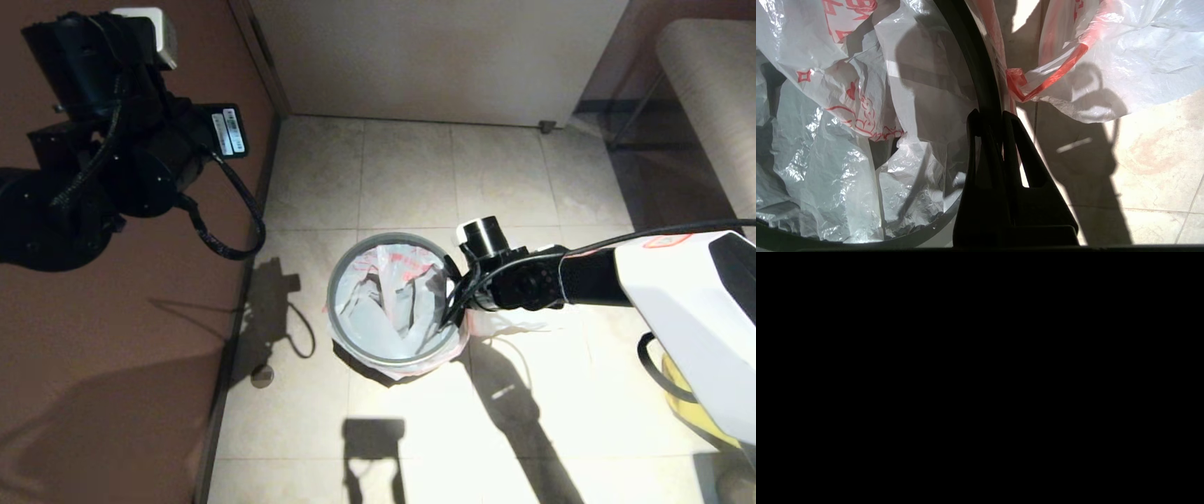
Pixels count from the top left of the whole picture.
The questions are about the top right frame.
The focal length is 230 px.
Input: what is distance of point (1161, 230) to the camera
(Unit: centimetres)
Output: 45.8
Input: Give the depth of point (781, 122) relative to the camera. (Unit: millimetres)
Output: 189
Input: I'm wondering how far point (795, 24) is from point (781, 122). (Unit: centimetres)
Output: 10.0
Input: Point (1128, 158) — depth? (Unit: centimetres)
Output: 40.5
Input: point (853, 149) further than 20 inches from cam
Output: No.
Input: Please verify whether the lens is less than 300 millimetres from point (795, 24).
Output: Yes.
